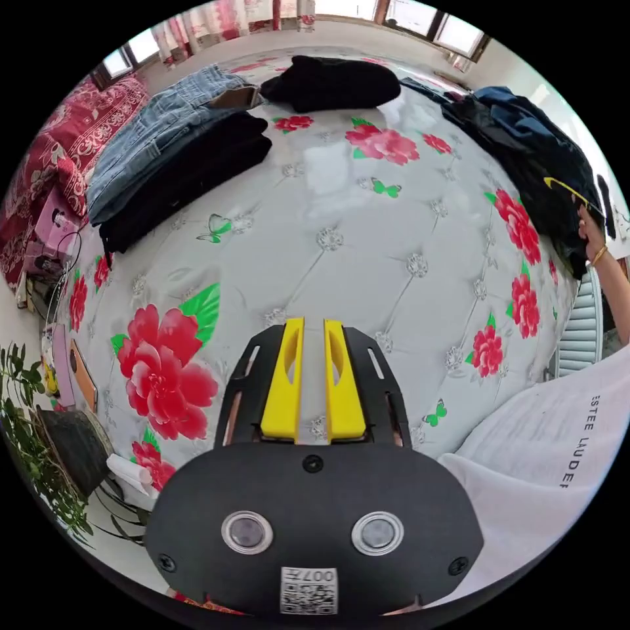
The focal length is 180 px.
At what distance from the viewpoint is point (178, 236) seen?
238mm

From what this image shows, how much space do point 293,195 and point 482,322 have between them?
1.222 ft

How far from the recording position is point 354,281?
23.7cm

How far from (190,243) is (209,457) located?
0.999 feet

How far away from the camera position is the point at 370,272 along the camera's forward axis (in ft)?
0.782

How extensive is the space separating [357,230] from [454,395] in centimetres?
29.2

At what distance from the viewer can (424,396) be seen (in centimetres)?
22.6

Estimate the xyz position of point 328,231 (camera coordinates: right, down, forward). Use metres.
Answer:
(0.015, -0.126, 0.241)

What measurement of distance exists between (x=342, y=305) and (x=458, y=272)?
20.5 cm

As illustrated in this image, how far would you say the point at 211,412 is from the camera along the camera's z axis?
0.725 ft

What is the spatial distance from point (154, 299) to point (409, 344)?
1.299ft

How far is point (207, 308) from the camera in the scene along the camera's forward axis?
0.753 ft

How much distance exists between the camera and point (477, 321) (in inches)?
9.29

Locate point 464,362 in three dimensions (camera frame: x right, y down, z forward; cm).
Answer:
(23.1, 6.5, 23.1)

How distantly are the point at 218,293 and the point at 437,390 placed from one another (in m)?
0.344

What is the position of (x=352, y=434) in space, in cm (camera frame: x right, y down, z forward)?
(1.3, 4.3, 6.1)

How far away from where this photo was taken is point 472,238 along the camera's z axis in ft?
0.812

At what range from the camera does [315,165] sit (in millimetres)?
253
